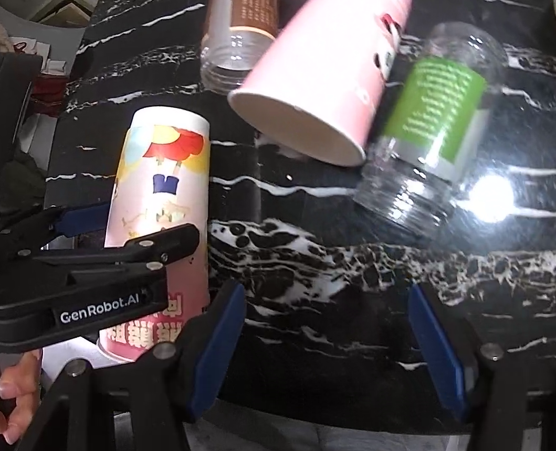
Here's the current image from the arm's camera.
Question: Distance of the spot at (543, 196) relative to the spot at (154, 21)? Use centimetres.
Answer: 42.2 cm.

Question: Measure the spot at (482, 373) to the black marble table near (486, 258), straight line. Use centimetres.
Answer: 14.6 cm.

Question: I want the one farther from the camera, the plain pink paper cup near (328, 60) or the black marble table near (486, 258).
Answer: The black marble table.

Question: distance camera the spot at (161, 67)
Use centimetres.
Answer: 29.0 cm.

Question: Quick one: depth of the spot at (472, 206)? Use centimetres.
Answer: 18.8 cm.

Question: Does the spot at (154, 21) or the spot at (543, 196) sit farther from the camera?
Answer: The spot at (154, 21).

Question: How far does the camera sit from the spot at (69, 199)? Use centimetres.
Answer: 33.7 cm.

